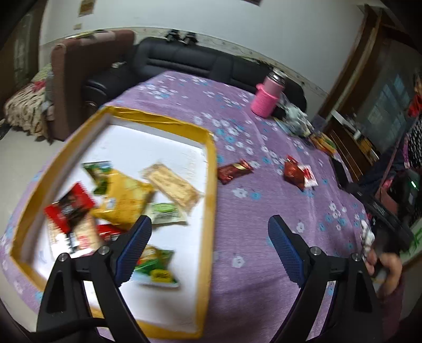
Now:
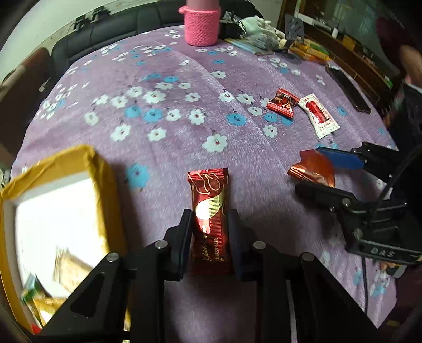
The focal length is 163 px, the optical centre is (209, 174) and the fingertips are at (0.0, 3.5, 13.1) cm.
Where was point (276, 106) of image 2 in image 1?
[286, 163]
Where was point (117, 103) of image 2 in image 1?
[215, 122]
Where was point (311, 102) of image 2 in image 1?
[306, 169]
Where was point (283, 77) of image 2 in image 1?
[296, 153]
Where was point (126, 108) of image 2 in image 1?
[218, 128]
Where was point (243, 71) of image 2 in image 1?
[276, 141]
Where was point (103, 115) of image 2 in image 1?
[206, 124]
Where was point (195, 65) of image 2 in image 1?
[254, 126]
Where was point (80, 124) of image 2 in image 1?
[190, 119]
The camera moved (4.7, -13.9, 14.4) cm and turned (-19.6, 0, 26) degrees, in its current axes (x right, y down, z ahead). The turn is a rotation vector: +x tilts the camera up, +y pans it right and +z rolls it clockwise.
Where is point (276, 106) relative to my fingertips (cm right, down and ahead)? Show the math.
In image 1: (286, 163)
Lens distortion: large, but it has little effect on this depth
With the camera's turn undone = (286, 163) rotated by (19.6, 0, -26) degrees = (268, 67)
Parallax in y = 67 - 106 = -39 px
Pixels from centre = 67 - 174 = -107 px
Depth = (focal length · move down - pixels from centre · move ahead) / parallax = (163 · (-13.9) - (-107) · 14.4) / (-39) = (-2265.7 - (-1540.8)) / (-39) = -724.9 / (-39) = 18.6 cm
Right of the camera ≈ 8.7 cm
Down from the camera ≈ -8.8 cm
Offset = (right, down, depth) - fingertips = (8.7, -8.8, 18.6) - (0.0, 3.5, 13.1) = (8.7, -12.3, 5.5) cm
If I closed now, would that point be between the fingertips? no
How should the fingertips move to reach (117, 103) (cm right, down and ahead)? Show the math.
In image 1: (215, 122)
Lens distortion: too large to triangulate
Estimated depth ≈ 16.4 cm
Right of the camera ≈ -11.3 cm
Down from the camera ≈ -8.8 cm
Offset = (right, down, depth) - fingertips = (-11.3, -8.8, 16.4) - (0.0, 3.5, 13.1) = (-11.3, -12.3, 3.3) cm
If I closed now, would that point be between the fingertips? no
